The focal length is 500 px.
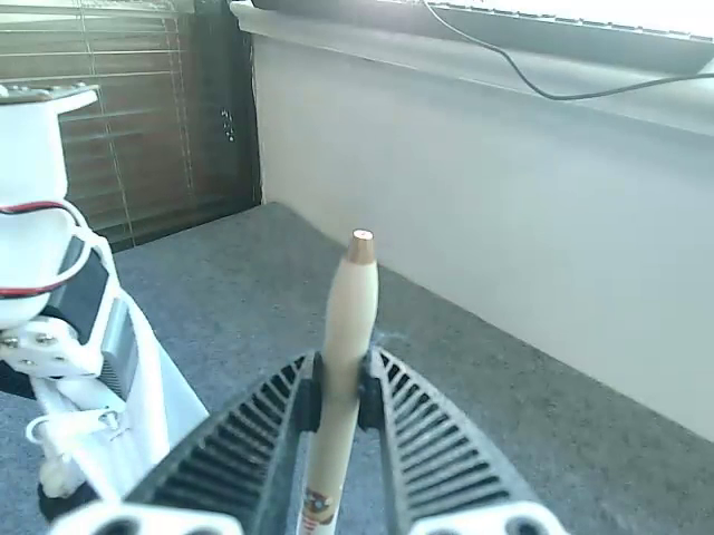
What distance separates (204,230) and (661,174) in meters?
0.555

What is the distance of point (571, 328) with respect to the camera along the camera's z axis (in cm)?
47.6

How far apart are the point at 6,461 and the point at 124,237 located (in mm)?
360

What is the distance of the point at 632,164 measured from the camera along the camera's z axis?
0.388 m

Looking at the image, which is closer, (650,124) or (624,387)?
(650,124)

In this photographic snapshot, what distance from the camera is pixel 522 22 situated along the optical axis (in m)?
0.370

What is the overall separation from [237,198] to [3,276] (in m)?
0.625

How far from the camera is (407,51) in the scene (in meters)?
0.461

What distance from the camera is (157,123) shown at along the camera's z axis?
651 millimetres

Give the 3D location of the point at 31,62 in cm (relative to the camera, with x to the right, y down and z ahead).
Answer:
(-36.1, -21.8, 53.3)

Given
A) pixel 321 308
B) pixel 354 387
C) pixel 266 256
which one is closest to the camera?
pixel 354 387

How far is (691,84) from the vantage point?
1.025ft

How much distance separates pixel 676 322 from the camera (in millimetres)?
407

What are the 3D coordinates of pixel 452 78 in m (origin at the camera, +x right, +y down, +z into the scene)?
(0.076, -0.176, 0.469)

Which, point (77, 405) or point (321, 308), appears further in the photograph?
point (321, 308)

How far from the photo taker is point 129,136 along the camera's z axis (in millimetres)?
636

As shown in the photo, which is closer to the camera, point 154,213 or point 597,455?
point 597,455

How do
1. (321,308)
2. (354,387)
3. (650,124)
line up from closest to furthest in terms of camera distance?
(354,387) → (650,124) → (321,308)

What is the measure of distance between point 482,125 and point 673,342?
0.813 feet

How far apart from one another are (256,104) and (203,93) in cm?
7.7

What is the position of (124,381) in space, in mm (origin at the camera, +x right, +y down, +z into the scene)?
(-98, 45, 200)

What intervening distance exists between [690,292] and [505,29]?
24.7 cm

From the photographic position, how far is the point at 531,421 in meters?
0.430
